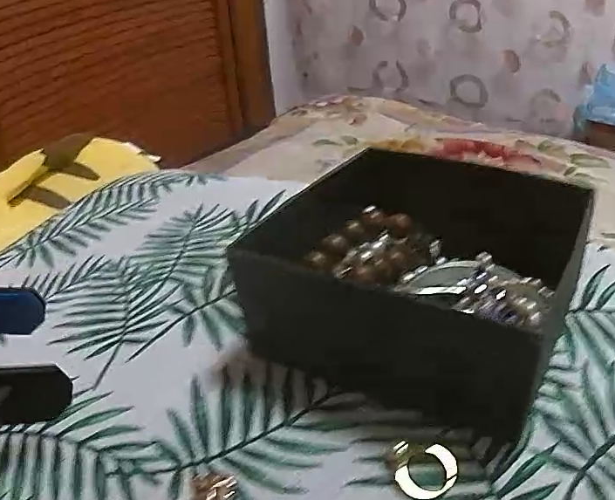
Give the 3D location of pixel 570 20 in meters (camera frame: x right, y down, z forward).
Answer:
(0.916, -0.911, 1.697)

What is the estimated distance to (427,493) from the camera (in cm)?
16.9

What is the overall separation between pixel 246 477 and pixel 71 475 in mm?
79

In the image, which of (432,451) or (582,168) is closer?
(432,451)

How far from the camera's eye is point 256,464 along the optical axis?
19.0 cm

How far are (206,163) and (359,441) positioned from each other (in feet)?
3.442

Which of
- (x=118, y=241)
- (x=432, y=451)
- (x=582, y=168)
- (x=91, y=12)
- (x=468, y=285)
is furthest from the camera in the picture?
(x=582, y=168)

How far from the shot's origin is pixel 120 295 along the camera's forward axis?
12.20 inches

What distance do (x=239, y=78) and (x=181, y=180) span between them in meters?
1.081

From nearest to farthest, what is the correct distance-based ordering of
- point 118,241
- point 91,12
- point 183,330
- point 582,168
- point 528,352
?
point 528,352, point 183,330, point 118,241, point 91,12, point 582,168

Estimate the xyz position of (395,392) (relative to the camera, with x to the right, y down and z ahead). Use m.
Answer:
(0.034, 0.055, 0.202)

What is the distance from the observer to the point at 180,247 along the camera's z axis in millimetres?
351

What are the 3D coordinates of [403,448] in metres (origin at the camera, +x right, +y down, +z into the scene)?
(0.036, 0.073, 0.188)

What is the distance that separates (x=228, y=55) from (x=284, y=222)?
1.256m

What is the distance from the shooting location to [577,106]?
182.6cm

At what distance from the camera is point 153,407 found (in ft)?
0.738

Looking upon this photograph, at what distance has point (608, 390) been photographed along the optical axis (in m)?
0.198

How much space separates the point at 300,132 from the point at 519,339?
47.49 inches

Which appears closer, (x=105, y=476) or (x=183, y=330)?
(x=105, y=476)

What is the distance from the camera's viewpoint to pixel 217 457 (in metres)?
0.195

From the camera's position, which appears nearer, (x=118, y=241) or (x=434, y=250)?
(x=434, y=250)

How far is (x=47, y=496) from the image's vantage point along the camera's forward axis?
0.187m

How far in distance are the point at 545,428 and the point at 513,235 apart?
11.5 centimetres
